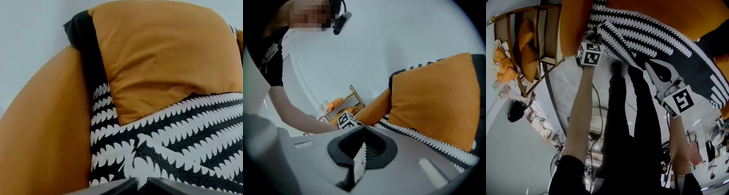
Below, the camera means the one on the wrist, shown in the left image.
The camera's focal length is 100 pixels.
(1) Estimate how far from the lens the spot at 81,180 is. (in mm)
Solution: Maybe 139 millimeters.
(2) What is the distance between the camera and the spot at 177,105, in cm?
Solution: It's roughly 26.8 centimeters from the lens.
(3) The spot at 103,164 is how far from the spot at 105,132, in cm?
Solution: My estimate is 8.2 centimeters.
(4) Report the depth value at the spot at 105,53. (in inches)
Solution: 11.4 inches or so.
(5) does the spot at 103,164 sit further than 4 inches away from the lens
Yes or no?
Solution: Yes
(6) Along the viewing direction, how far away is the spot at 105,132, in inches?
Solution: 9.6 inches or so.
